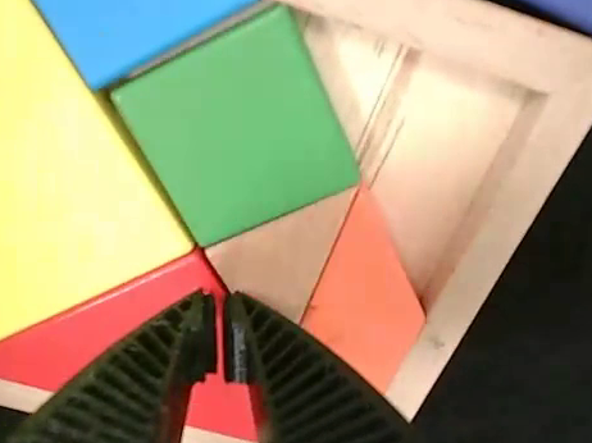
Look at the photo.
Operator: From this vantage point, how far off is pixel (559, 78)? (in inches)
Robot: The depth is 4.3 inches.
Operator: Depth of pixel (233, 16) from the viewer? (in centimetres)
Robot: I'd estimate 10.4 centimetres.
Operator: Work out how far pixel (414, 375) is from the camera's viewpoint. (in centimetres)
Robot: Close to 13.9 centimetres.
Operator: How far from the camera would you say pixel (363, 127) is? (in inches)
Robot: The camera is 4.6 inches from pixel (363, 127).
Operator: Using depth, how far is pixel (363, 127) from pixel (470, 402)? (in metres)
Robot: Roughly 0.078 metres.
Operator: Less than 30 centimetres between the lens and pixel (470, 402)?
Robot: Yes
